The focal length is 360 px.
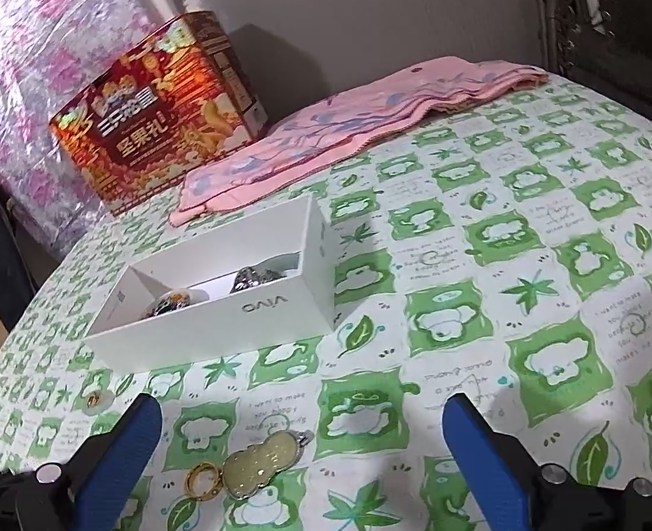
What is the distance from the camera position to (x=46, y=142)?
71.3cm

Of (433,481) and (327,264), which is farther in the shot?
(327,264)

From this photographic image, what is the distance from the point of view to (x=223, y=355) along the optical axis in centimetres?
22.2

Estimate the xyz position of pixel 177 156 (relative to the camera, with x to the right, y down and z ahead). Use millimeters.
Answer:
(-277, -212, 628)

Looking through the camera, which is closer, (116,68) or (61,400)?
(61,400)

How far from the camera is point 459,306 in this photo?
0.182 metres

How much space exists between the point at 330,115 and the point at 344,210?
29.8 centimetres

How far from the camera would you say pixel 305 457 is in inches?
5.80

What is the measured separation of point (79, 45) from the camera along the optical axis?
578 millimetres

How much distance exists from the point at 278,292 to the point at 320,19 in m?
0.693

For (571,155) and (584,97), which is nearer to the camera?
(571,155)

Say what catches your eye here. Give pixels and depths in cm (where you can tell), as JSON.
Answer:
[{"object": "white box", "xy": [234, 315], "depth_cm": 19.9}, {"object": "red gift box", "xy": [163, 119], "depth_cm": 57.9}, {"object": "gold ring", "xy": [203, 479]}]

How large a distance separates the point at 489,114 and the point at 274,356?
0.355 meters

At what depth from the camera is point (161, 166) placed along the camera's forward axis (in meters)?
0.640

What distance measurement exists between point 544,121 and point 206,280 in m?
0.371

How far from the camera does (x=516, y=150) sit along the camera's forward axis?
11.05 inches

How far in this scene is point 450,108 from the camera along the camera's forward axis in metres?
0.404

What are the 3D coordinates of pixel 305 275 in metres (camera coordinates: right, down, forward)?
(-0.011, 0.005, 0.185)
